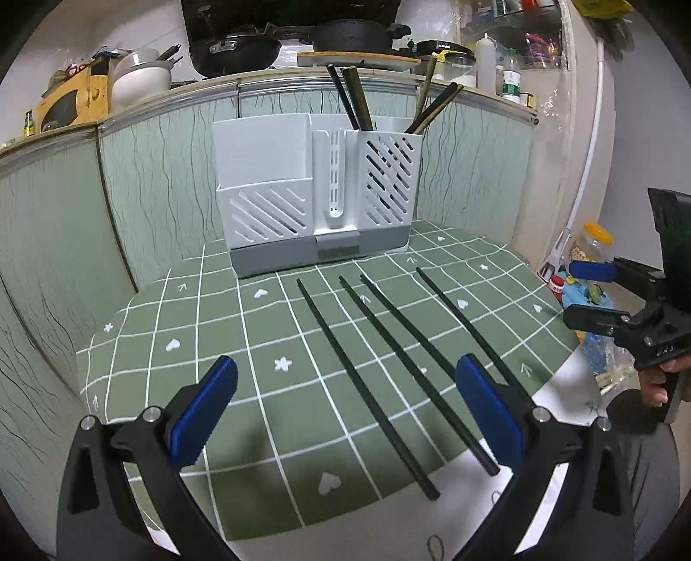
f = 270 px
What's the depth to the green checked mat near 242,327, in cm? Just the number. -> 23.2
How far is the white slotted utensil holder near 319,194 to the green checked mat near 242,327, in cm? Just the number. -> 16.4
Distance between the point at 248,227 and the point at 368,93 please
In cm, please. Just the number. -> 50.0
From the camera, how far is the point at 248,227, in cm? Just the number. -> 27.4
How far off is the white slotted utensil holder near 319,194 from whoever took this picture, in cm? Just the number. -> 28.4
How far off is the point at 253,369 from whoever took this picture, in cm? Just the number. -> 19.5
